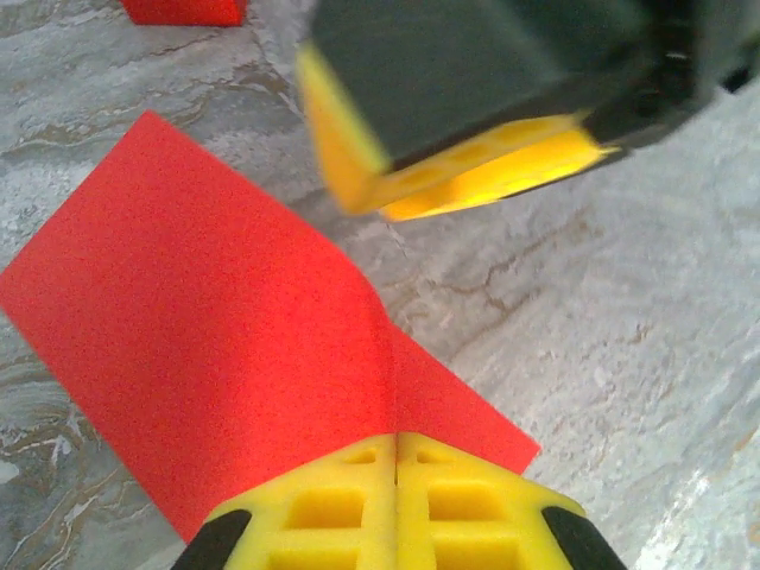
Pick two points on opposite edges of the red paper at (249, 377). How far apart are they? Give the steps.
True size ≈ 10.5 cm
Edge pixels: (143, 485), (355, 270)
Size in the image = √((355 − 143)² + (485 − 270)²) = 302 px
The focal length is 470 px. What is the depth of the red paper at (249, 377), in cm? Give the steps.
Distance from the camera = focal length × true size ÷ size in the image = 470 × 10.5 ÷ 302 = 16.3 cm
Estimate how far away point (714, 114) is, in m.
0.22
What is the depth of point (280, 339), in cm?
16.9
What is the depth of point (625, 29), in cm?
7.0
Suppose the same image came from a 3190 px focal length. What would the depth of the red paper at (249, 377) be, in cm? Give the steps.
Distance from the camera = focal length × true size ÷ size in the image = 3190 × 10.5 ÷ 302 = 110.9 cm
